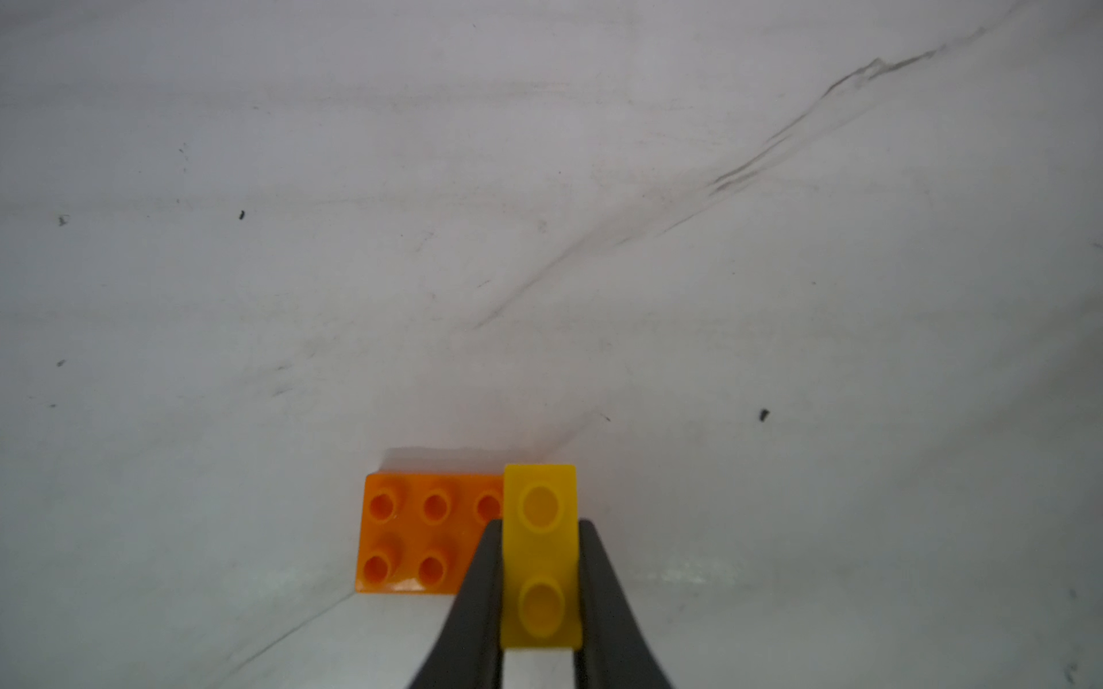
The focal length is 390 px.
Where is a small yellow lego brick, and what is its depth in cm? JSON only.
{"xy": [542, 620], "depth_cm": 7.5}
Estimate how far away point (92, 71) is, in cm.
15.9
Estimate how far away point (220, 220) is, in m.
0.146
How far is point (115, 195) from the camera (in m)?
0.148
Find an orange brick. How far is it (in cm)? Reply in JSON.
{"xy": [427, 513], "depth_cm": 11.4}
